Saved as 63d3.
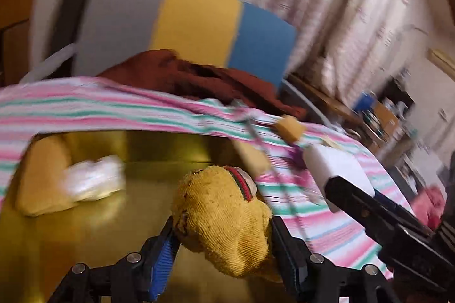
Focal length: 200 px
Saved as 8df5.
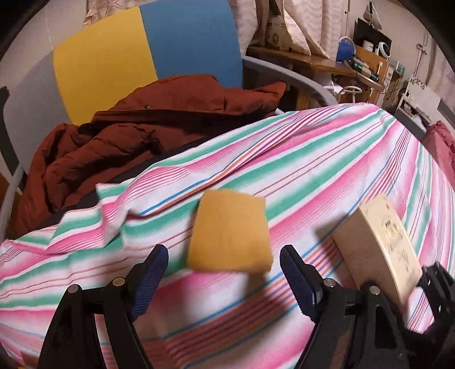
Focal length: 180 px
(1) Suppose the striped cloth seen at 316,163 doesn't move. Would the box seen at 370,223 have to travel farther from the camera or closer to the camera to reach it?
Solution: farther
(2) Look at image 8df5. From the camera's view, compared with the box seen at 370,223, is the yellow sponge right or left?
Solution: left
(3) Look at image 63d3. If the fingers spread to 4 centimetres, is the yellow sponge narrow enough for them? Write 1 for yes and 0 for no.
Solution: 0
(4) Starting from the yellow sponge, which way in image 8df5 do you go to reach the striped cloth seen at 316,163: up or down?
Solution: up
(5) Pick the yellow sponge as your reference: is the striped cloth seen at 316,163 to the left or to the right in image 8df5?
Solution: right
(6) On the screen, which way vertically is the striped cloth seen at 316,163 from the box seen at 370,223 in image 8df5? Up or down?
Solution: up
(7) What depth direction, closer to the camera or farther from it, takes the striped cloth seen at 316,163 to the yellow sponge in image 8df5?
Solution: closer
